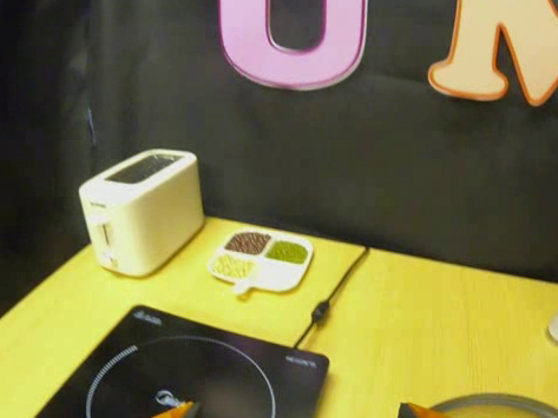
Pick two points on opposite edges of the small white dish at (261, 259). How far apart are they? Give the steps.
Physical size ≈ 16.9 cm
Opposite edges: (210, 261), (310, 261)
Apparent size = 310 - 210 = 100 px
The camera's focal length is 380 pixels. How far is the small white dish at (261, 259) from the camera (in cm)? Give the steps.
Depth = focal length × physical size / apparent size = 380 × 16.9 / 100 = 64.2 cm
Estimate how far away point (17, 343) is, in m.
0.42
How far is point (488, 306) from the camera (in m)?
0.55
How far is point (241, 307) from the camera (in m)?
0.54
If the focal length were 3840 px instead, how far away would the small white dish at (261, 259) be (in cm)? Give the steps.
Depth = focal length × physical size / apparent size = 3840 × 16.9 / 100 = 649.0 cm
